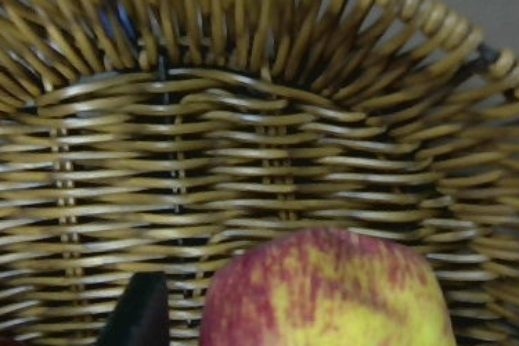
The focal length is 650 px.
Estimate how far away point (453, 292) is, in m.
0.19
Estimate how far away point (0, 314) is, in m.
0.19
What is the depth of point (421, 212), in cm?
18.4
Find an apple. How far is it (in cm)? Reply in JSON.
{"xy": [325, 319], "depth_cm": 13.0}
